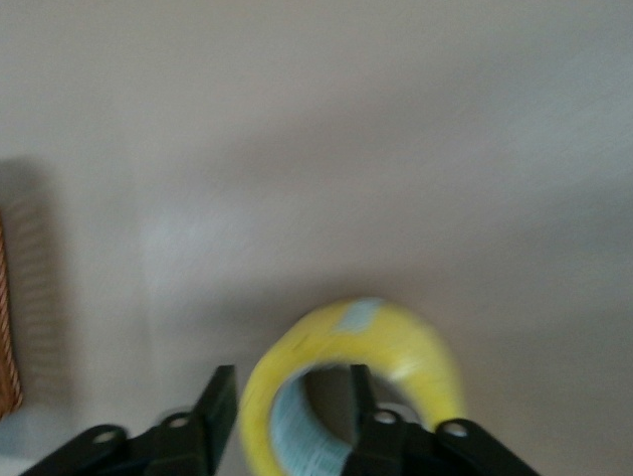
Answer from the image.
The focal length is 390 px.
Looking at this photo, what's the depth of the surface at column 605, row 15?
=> 19.4 cm
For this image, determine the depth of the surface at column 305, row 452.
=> 21.4 cm
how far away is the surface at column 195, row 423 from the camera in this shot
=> 11.5 cm
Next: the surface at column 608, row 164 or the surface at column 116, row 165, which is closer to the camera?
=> the surface at column 608, row 164
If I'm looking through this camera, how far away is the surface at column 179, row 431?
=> 11.1 cm
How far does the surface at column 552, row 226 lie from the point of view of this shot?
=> 20.6 cm
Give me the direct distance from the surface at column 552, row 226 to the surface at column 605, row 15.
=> 10.8 cm
